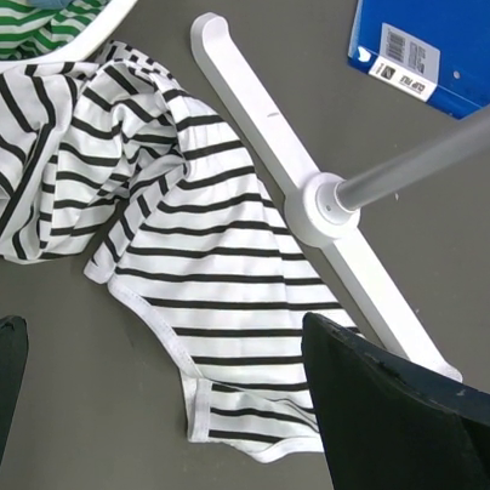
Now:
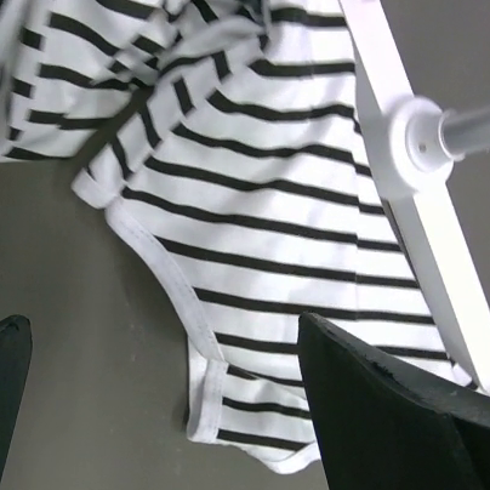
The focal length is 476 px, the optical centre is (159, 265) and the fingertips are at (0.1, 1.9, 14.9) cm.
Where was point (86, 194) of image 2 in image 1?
[93, 275]
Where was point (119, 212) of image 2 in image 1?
[116, 284]
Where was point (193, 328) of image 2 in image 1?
[176, 355]
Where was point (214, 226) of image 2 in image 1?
[179, 284]
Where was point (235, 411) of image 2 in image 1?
[221, 416]
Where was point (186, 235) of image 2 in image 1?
[162, 293]
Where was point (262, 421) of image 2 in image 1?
[243, 422]
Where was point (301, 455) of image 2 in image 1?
[278, 446]
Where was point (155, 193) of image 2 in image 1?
[137, 268]
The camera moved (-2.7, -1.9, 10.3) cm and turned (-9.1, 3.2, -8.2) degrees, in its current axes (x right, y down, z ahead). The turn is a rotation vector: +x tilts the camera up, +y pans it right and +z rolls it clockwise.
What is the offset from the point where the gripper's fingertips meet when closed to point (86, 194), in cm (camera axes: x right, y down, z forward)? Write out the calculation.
In image 1: (93, 275)
Lens distortion: small, but the parallax is too slight for a reliable depth
Depth ≈ 20.9 cm
Right of the camera = (x - centre x) * depth / focal length = (86 - 159) * 20.9 / 476 = -3.2 cm
Down from the camera = (y - centre y) * depth / focal length = (194 - 265) * 20.9 / 476 = -3.1 cm
From the fingertips = (right, down, depth) - fingertips = (-3.2, -3.1, 20.9) - (0.1, 1.9, 14.9) = (-3.3, -5.0, 6.0) cm
If I closed now, would that point be between the fingertips? no
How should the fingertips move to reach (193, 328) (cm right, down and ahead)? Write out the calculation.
In image 1: (176, 355)
Lens distortion: small
With the camera's turn undone = (176, 355) rotated by (9.1, -3.2, 8.2) degrees = (142, 278)
Parallax in x = 142 - 193 = -51 px
Pixels from centre = 142 - 159 = -17 px
Depth = (focal length * move right - pixels from centre * move ahead) / parallax = (476 * (-2.7) - (-17) * 10.3) / (-51) = (-1285.2 - (-175.1)) / (-51) = -1110.1 / (-51) = 21.8 cm
Right of the camera = (x - centre x) * depth / focal length = (193 - 159) * 21.8 / 476 = 1.6 cm
Down from the camera = (y - centre y) * depth / focal length = (328 - 265) * 21.8 / 476 = 2.9 cm
From the fingertips = (right, down, depth) - fingertips = (1.6, 2.9, 21.8) - (0.1, 1.9, 14.9) = (1.5, 1.0, 6.9) cm
If I closed now, would that point be between the fingertips? no
